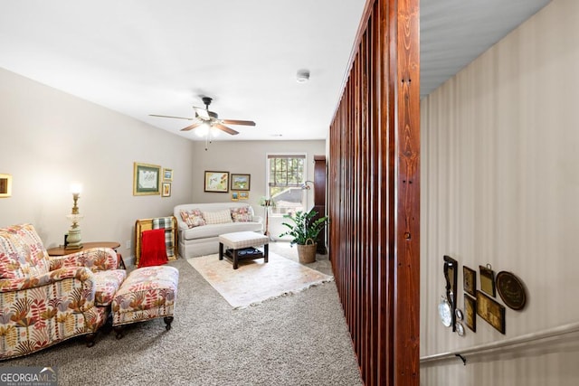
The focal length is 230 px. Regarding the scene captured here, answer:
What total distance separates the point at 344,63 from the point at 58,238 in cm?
413

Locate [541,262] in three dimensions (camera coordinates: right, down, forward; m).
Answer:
(1.63, 0.45, 1.51)

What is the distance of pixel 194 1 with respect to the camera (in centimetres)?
154

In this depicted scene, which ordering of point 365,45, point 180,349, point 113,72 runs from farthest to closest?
point 113,72
point 180,349
point 365,45

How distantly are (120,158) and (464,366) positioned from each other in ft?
17.3

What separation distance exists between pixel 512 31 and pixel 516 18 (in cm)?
16

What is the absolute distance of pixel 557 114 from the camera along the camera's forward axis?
1.40 m

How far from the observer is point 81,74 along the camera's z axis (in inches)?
101

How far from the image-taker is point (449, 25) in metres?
1.52

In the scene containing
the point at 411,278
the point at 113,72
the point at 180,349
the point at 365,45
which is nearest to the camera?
the point at 411,278

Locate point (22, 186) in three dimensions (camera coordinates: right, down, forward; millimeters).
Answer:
(-3076, -73, 2678)

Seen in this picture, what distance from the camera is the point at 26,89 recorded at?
105 inches

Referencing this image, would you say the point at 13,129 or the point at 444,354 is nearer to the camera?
the point at 444,354

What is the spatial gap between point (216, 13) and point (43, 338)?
282cm

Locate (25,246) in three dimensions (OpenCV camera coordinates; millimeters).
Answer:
(-2382, 482, 2102)

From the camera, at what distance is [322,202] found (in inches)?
187

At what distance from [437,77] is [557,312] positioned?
83.1 inches

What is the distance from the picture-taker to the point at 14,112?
2586 mm

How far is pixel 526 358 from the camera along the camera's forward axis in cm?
159

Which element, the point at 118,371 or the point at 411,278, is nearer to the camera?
the point at 411,278

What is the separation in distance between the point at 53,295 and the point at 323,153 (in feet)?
17.0

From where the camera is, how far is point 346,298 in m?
2.39

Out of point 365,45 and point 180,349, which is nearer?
point 365,45
